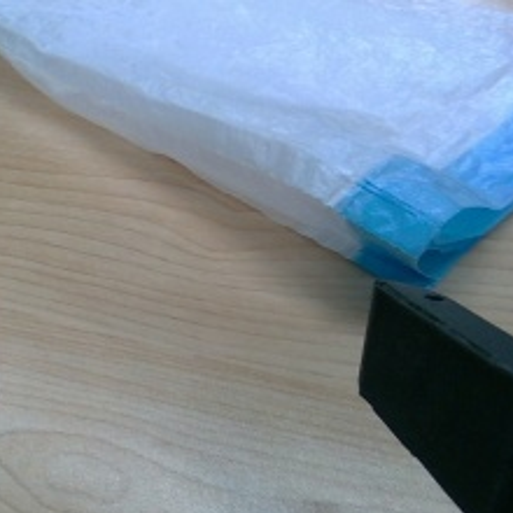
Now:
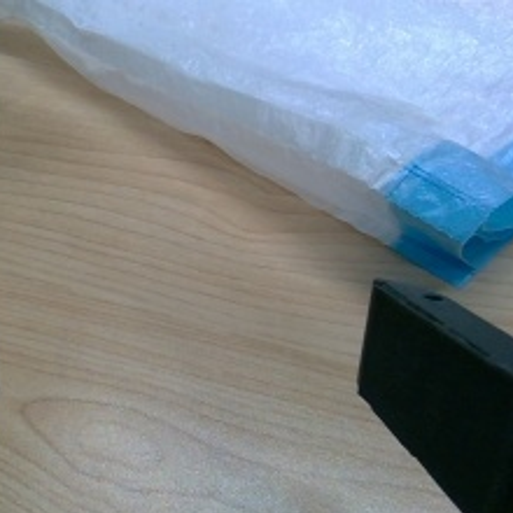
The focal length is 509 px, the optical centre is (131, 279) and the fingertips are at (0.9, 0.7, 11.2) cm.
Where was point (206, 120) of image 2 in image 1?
[168, 140]
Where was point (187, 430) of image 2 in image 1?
[153, 457]
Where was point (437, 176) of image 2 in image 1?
[389, 191]
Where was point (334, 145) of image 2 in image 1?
[290, 163]
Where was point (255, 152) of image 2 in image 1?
[217, 171]
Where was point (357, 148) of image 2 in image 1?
[311, 165]
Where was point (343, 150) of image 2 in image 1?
[298, 168]
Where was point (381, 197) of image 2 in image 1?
[336, 213]
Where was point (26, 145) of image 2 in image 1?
out of view
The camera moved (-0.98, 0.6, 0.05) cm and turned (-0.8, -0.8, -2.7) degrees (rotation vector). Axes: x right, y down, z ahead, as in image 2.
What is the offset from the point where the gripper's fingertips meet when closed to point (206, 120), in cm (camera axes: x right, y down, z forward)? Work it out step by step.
Same point in image 1: (168, 140)
Lens distortion: small
With the camera's turn undone = (168, 140) rotated by (0.8, 0.8, 2.7) degrees = (182, 134)
Shift in x = 182 − 206 = -24 px
Pixels from centre = 182 − 131 = 51 px
Depth = (focal length × move right − pixels from centre × move ahead) / shift = (509 × (-0.98) − 51 × 0.05) / (-24) = (-498.82 − 2.55) / (-24) = -501.37 / (-24) = 20.9 cm
Right of the camera = (x − centre x) × depth / focal length = (206 − 131) × 20.9 / 509 = 3.1 cm
Down from the camera = (y − centre y) × depth / focal length = (120 − 279) × 20.9 / 509 = -6.5 cm
From the fingertips = (right, down, depth) − fingertips = (3.1, -6.5, 20.9) − (0.9, 0.7, 11.2) = (2.2, -7.2, 9.7) cm
Between the fingers? no
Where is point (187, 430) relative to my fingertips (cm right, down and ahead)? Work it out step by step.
Same point in image 1: (153, 457)
Lens distortion: small
With the camera's turn undone = (153, 457) rotated by (0.8, 0.8, 2.7) degrees = (152, 450)
Shift in x = 152 − 187 = -35 px
Pixels from centre = 152 − 131 = 21 px
Depth = (focal length × move right − pixels from centre × move ahead) / shift = (509 × (-0.98) − 21 × 0.05) / (-35) = (-498.82 − 1.05) / (-35) = -499.87 / (-35) = 14.3 cm
Right of the camera = (x − centre x) × depth / focal length = (187 − 131) × 14.3 / 509 = 1.6 cm
Down from the camera = (y − centre y) × depth / focal length = (430 − 279) × 14.3 / 509 = 4.2 cm
From the fingertips = (right, down, depth) − fingertips = (1.6, 4.2, 14.3) − (0.9, 0.7, 11.2) = (0.7, 3.5, 3.1) cm
Between the fingers? no
